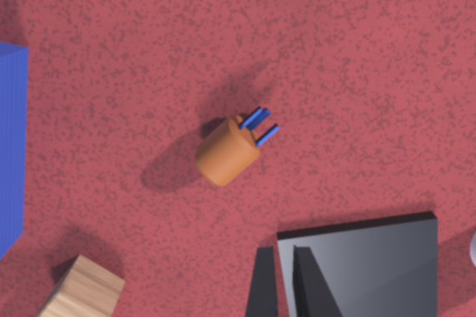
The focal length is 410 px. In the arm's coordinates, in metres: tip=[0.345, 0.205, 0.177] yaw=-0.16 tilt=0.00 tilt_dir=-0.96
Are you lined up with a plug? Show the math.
Plug: pixel (232, 147)
Where the gripper would land: (267, 137)
Offset right in the image ≈ -0.020 m
Offset up in the image ≈ 0.008 m (as if seen from straight overhead; perspective puts the point's pixel below the landing spot)
Image right, in the arm's axes = (cos(yaw), sin(yaw)) = (cos(-0.16), sin(-0.16)) = (0.987, -0.159)
Image up, in the arm's axes = (-sin(yaw), cos(yaw)) = (0.159, 0.987)
Move = offset right · image right + offset up · image up = -0.020 · (0.987, -0.159) + 0.008 · (0.159, 0.987) = (-0.018, 0.011) m
Goal = tip + move = (0.345, 0.205) + (-0.018, 0.011) = (0.327, 0.216) m
Length of the move = √((-0.018)² + 0.011²) = 0.021 m
Lined up (within 0.02 m)? 0.021 ≥ 0.02, so no
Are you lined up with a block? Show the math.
Block: pixel (80, 303)
Where the gripper would land: (267, 137)
Offset right in the image ≈ -0.109 m
Offset up in the image ≈ -0.090 m
Image right, in the arm's axes = (cos(yaw), sin(yaw)) = (cos(-0.16), sin(-0.16)) = (0.987, -0.159)
Image up, in the arm's axes = (-sin(yaw), cos(yaw)) = (0.159, 0.987)
Move = offset right · image right + offset up · image up = -0.109 · (0.987, -0.159) + (-0.090) · (0.159, 0.987) = (-0.122, -0.071) m
Goal = tip + move = (0.345, 0.205) + (-0.122, -0.071) = (0.223, 0.134) m
Length of the move = √((-0.122)² + (-0.071)²) = 0.141 m
Lined up (within 0.02 m)? 0.141 ≥ 0.02, so no
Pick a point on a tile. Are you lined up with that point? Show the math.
Tile: pixel (374, 274)
Where the gripper would land: (267, 137)
Offset right in the image ≈ 0.068 m
Offset up in the image ≈ -0.090 m
Image right, in the arm's axes = (cos(yaw), sin(yaw)) = (cos(-0.16), sin(-0.16)) = (0.987, -0.159)
Image up, in the arm's axes = (-sin(yaw), cos(yaw)) = (0.159, 0.987)
Move = offset right · image right + offset up · image up = 0.068 · (0.987, -0.159) + (-0.090) · (0.159, 0.987) = (0.053, -0.100) m
Goal = tip + move = (0.345, 0.205) + (0.053, -0.100) = (0.398, 0.105) m
Length of the move = √(0.053² + (-0.100)²) = 0.113 m
Lined up (within 0.02 m)? 0.113 ≥ 0.02, so no
